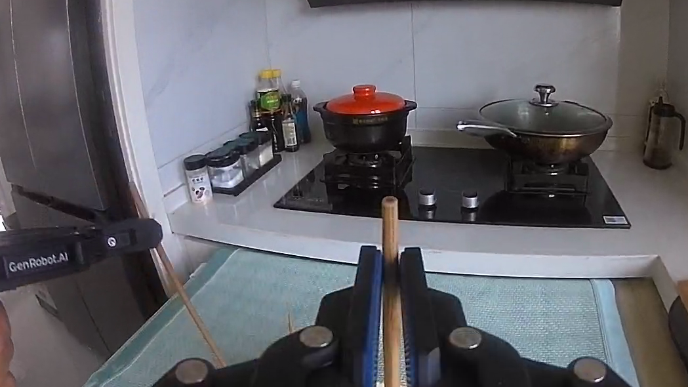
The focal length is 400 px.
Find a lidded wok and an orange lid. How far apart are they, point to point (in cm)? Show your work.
Lidded wok: at (546, 123), depth ≈ 81.0 cm
Orange lid: at (364, 103), depth ≈ 94.2 cm
Difference in the image plane ≈ 39.3 cm
Depth difference = 94.2 - 81.0 = 13.2 cm
Total distance = √(difference in the image plane² + depth difference²) = √(39.3² + 13.2²) = 41.5 cm
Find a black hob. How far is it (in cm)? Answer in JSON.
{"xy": [454, 195], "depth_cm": 88.6}
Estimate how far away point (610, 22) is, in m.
1.00
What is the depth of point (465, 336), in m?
0.08
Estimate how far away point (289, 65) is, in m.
1.28
